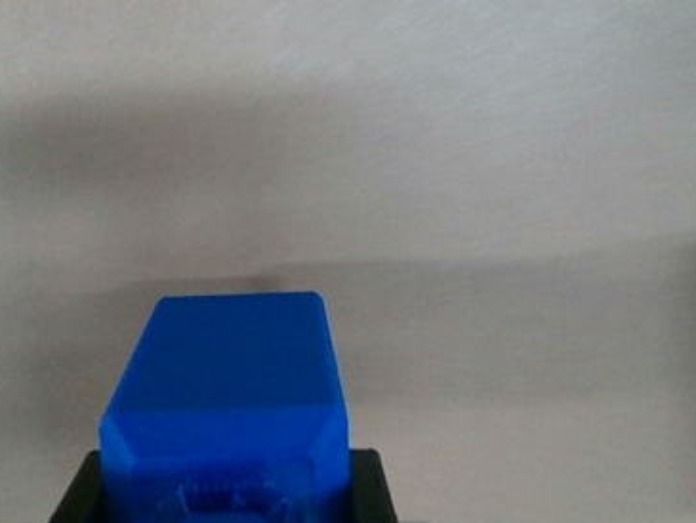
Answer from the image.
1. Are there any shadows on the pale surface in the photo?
Yes, there are.
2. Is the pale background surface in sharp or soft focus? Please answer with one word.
Soft
3. Depth reading at the spot at pixel (x=14, y=350) (centimeters)? Digits only.
23.3
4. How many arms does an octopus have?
An octopus has eight arms.
5. the depth at the spot at (x=277, y=4) (centimeters)? Digits only.
21.4
6. Could you estimate how far the spot at pixel (x=4, y=230) is from the camera (centimeters)? Digits only.
22.3
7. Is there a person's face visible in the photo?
No, there is no face visible in the photo.
